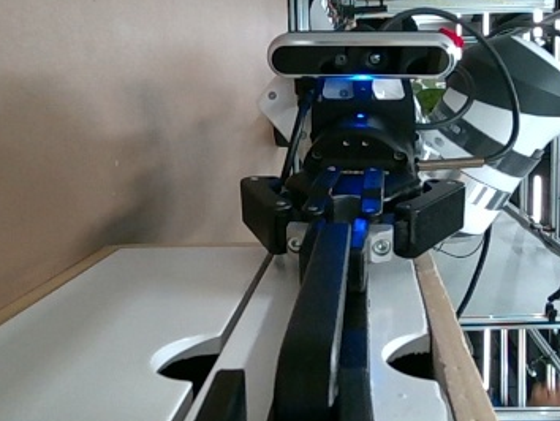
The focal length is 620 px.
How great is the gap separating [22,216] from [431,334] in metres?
0.209

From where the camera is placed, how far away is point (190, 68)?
2.021 ft

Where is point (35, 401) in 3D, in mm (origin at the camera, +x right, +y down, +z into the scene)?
(-82, 64, 217)

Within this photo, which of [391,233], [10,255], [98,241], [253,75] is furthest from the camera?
[253,75]

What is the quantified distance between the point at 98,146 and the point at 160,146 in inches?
4.84

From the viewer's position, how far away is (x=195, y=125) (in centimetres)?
63.5

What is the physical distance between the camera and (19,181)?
316mm

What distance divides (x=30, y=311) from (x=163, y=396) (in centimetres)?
11.8

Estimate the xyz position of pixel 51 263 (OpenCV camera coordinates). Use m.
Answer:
(-0.125, 0.028, 0.349)

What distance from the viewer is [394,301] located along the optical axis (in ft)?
0.873

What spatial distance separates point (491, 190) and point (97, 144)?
32.7 cm

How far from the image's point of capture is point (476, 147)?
1.697 ft

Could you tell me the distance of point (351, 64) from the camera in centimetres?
34.0

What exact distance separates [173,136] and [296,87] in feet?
0.728

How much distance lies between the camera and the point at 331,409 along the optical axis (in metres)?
0.137

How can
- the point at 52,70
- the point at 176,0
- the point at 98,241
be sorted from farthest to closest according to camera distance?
the point at 176,0
the point at 98,241
the point at 52,70

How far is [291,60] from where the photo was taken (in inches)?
13.42

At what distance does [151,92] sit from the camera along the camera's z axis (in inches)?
19.77

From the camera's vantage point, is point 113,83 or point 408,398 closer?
point 408,398

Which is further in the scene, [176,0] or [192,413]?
[176,0]

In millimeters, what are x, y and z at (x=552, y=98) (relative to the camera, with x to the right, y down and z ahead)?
(233, -95, 502)

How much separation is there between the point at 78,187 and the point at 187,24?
0.283 meters

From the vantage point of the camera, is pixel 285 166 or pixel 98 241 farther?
pixel 98 241
